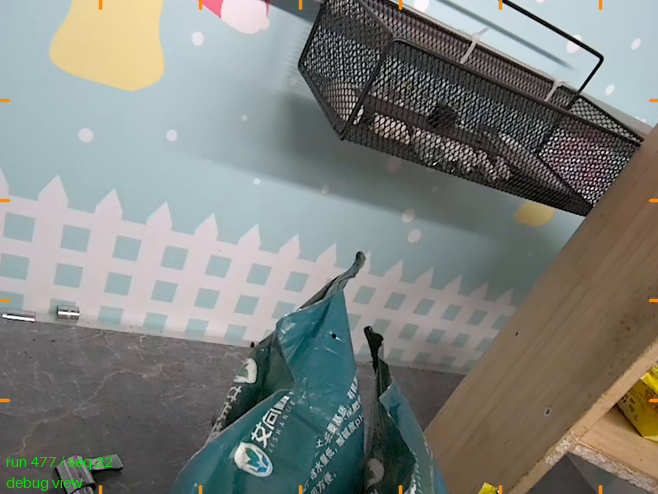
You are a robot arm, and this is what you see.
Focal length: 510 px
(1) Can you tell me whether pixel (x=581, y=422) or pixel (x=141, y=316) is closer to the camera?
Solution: pixel (x=581, y=422)
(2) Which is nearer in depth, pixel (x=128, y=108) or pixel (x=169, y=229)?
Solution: pixel (x=128, y=108)
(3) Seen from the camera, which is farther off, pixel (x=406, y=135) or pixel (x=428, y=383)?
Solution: pixel (x=428, y=383)
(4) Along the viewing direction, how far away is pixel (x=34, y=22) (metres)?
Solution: roughly 0.463 meters
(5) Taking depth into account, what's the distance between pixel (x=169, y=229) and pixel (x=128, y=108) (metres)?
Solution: roughly 0.142 meters
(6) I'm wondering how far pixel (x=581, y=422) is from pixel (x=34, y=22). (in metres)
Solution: roughly 0.587 meters
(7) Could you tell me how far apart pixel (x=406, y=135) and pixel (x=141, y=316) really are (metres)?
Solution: roughly 0.401 meters
